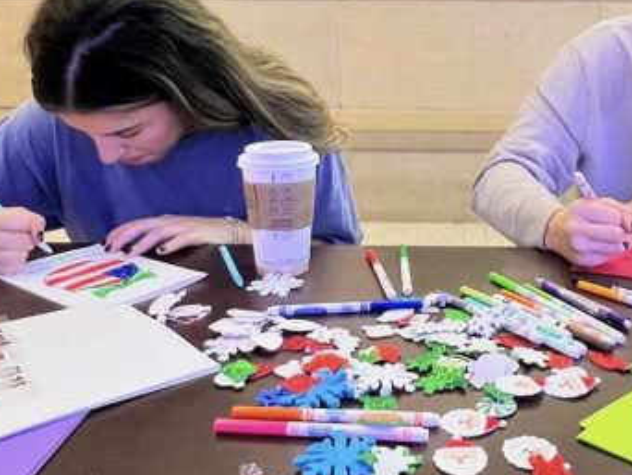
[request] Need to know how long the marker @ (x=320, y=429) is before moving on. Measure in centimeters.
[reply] 15 cm
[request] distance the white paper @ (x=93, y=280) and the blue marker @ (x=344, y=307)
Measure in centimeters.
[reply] 26 cm
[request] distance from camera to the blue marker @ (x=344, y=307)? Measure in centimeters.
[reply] 103 cm
